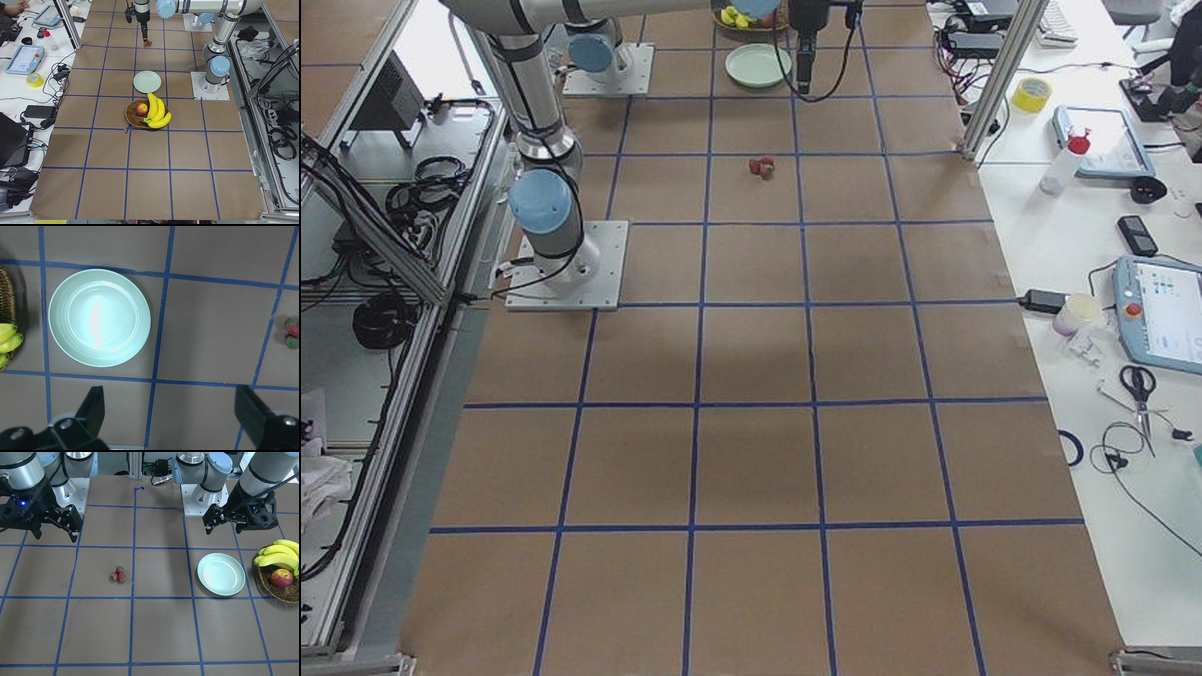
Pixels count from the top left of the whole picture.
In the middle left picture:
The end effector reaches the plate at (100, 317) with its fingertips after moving 12.6 cm to the left, 1.9 cm up and 29.5 cm forward.
